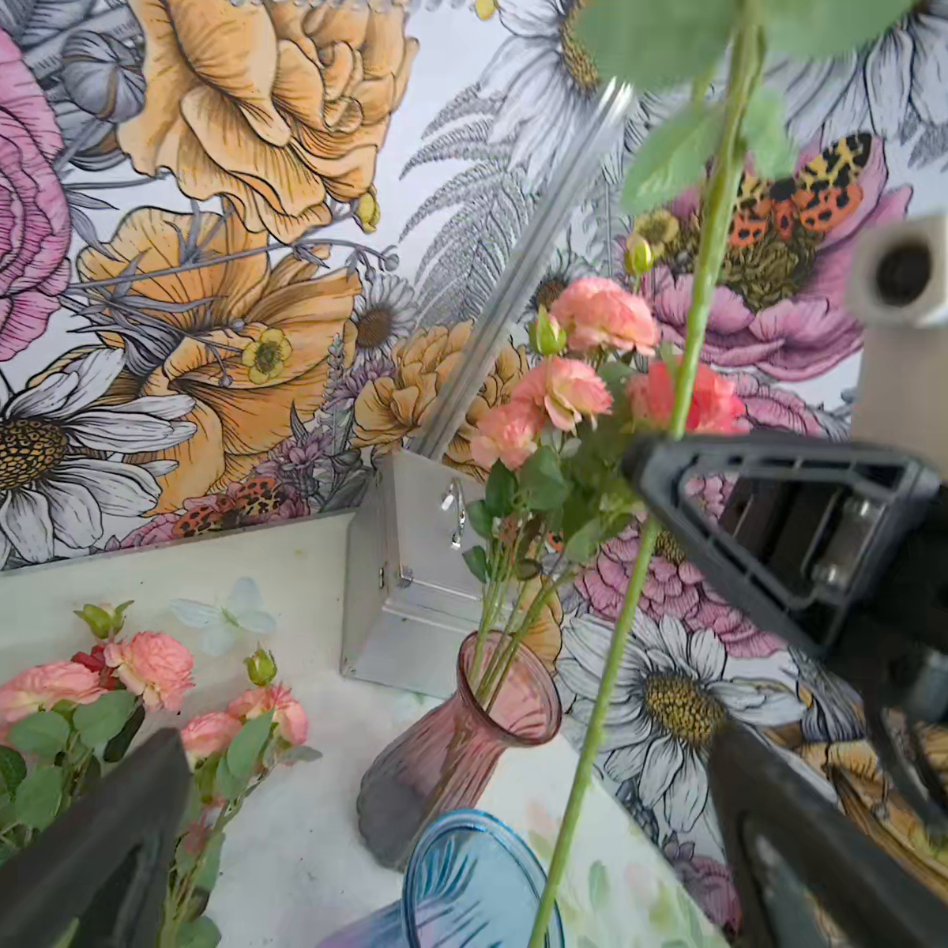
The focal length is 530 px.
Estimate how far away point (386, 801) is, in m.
0.495
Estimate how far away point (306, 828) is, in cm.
49.0
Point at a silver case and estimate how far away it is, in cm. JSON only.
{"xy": [411, 587], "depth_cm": 57.0}
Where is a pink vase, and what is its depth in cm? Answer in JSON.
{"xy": [426, 778], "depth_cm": 47.4}
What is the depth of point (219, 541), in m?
0.694
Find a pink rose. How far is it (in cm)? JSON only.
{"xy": [152, 660], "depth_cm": 45.5}
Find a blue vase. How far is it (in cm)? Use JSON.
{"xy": [474, 877], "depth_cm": 33.4}
